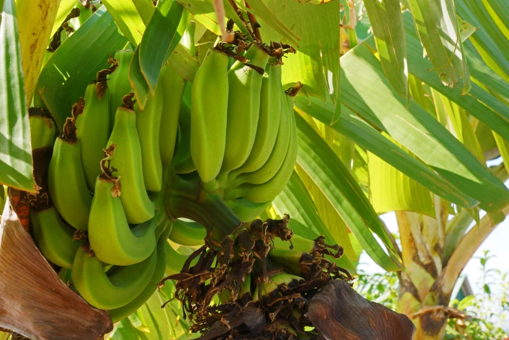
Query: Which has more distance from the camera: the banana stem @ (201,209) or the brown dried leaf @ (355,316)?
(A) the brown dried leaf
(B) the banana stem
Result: (B) the banana stem
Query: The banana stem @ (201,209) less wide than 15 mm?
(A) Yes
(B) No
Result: (B) No
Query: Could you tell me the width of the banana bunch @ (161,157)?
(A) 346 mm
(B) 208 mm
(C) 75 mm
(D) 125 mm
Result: (A) 346 mm
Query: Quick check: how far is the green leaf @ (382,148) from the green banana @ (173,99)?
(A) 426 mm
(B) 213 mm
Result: (A) 426 mm
